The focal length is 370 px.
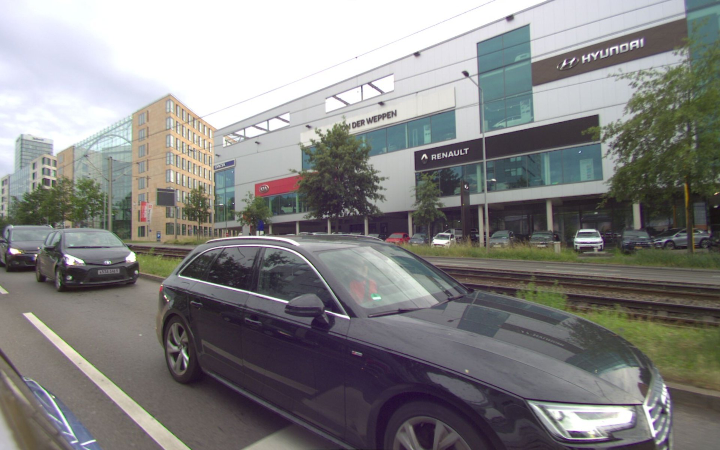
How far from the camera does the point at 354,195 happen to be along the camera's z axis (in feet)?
106

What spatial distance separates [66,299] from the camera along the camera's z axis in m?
7.89

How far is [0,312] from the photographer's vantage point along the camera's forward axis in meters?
6.80

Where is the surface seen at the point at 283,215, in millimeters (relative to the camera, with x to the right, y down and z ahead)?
(-10116, -1107, 53499)

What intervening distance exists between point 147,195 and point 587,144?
7946cm

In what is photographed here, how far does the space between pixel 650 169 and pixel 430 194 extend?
13195 millimetres

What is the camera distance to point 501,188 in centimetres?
3433

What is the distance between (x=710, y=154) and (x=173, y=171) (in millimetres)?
78890

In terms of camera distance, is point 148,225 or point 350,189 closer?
point 350,189

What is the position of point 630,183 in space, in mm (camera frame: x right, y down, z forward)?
(14325, -2043, 19410)

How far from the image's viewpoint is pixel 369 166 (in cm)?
3543

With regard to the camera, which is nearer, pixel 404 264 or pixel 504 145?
pixel 404 264

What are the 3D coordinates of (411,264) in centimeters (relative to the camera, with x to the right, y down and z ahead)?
(56, 39, 366)

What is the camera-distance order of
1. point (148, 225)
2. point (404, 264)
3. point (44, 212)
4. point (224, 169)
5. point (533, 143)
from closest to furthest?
1. point (404, 264)
2. point (533, 143)
3. point (224, 169)
4. point (148, 225)
5. point (44, 212)

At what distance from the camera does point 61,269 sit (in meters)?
8.73

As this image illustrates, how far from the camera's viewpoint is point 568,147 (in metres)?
31.0

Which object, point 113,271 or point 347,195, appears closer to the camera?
point 113,271

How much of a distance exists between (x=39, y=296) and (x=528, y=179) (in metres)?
33.5

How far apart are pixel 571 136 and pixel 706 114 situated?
47.6 feet

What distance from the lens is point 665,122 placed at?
17598 mm

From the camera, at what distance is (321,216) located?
35.3m

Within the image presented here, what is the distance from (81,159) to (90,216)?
2018 inches

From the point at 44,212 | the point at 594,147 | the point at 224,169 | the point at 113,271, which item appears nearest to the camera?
the point at 113,271
